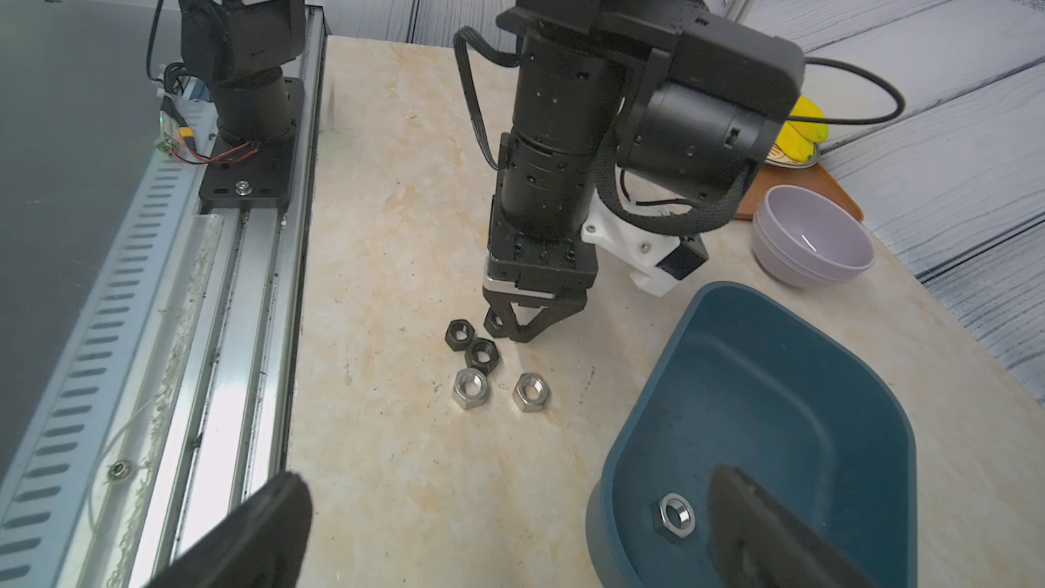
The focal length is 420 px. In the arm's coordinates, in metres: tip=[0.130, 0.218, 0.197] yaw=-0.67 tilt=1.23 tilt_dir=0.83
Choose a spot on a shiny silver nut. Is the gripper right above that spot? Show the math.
Shiny silver nut: at (675, 514)
Where the gripper would land: below the image
Offset right in the image ~ 0.144 m
Offset up in the image ~ 0.040 m
Image right, in the arm's axes = (cos(yaw), sin(yaw)) = (cos(-0.67), sin(-0.67)) = (0.784, -0.621)
Image up, in the arm's axes = (-sin(yaw), cos(yaw)) = (0.621, 0.784)
Move = offset right * image right + offset up * image up = 0.144 * (0.784, -0.621) + 0.040 * (0.621, 0.784) = (0.138, -0.058) m
New position = tip + move = (0.130, 0.218) + (0.138, -0.058) = (0.268, 0.160) m
Distance to move = sqrt(0.138**2 + (-0.058)**2) = 0.150 m
Lined up (within 0.02 m)? 0.150 >= 0.02, so no
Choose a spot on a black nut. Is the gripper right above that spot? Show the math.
Black nut: at (483, 347)
Where the gripper would land: below the image
Offset right in the image ~ 0.013 m
Offset up in the image ~ 0.137 m
Image right, in the arm's axes = (cos(yaw), sin(yaw)) = (cos(-0.67), sin(-0.67)) = (0.784, -0.621)
Image up, in the arm's axes = (-sin(yaw), cos(yaw)) = (0.621, 0.784)
Move = offset right * image right + offset up * image up = 0.013 * (0.784, -0.621) + 0.137 * (0.621, 0.784) = (0.095, 0.099) m
New position = tip + move = (0.130, 0.218) + (0.095, 0.099) = (0.225, 0.317) m
Distance to move = sqrt(0.095**2 + 0.099**2) = 0.137 m
Lined up (within 0.02 m)? 0.137 >= 0.02, so no
